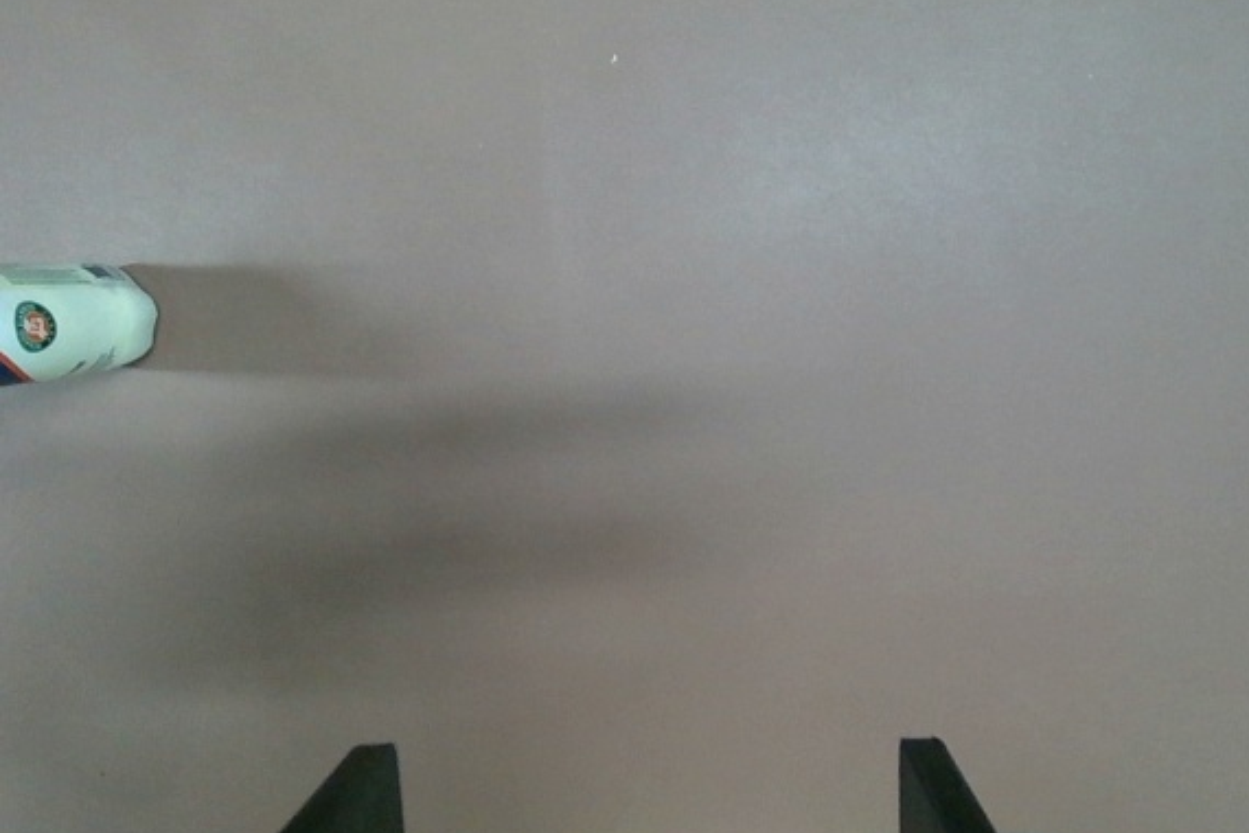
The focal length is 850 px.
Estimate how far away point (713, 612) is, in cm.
64.0
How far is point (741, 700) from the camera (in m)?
0.65
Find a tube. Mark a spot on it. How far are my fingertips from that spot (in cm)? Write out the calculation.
Where the fingertips would meet: at (650, 755), depth ≈ 16.4 cm
Tube: at (71, 321), depth ≈ 51.5 cm
Forward = object depth - fingertip depth = 51.5 - 16.4 = 35.1 cm
Right of the fingertips ≈ -37.9 cm
Down from the fingertips ≈ -13.7 cm
Total distance = sqrt(forward^2 + right^2 + down^2) = sqrt(35.1^2 + (-37.9)^2 + (-13.7)^2) = 53.4 cm
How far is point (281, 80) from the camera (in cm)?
56.9
